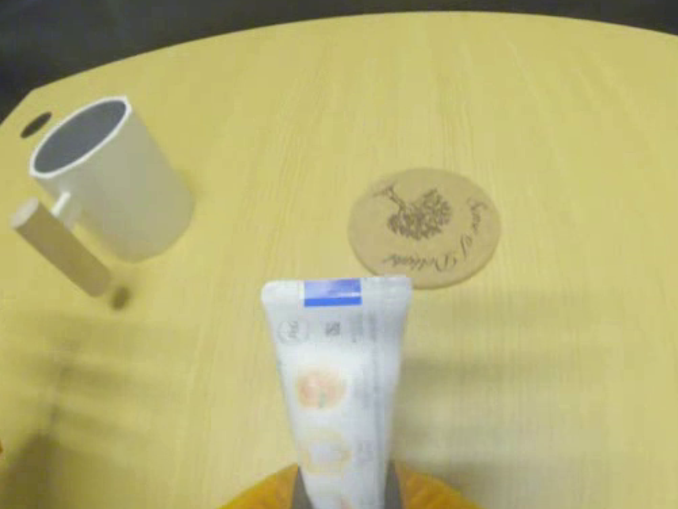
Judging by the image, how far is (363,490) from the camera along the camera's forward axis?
0.109 metres

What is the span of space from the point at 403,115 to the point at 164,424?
0.291 m

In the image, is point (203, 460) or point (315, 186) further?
point (315, 186)

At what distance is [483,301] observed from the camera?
0.216 meters

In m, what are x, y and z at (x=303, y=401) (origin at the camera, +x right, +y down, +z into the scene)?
(-0.009, 0.044, 0.109)

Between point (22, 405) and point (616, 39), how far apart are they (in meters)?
0.683

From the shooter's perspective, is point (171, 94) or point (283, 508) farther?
point (171, 94)

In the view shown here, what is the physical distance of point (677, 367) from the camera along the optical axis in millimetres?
169

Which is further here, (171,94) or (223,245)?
(171,94)

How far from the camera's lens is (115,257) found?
0.282m

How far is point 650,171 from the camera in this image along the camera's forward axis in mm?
247

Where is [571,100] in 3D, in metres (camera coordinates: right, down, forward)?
(0.192, -0.148, 0.304)

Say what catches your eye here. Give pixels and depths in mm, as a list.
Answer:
- toothpaste [336, 389]: 108 mm

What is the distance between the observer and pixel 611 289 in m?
0.204

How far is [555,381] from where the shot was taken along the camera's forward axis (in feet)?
0.600

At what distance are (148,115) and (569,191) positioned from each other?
39.8cm

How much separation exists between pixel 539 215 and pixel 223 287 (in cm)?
19.5

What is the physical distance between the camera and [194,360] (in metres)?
0.225
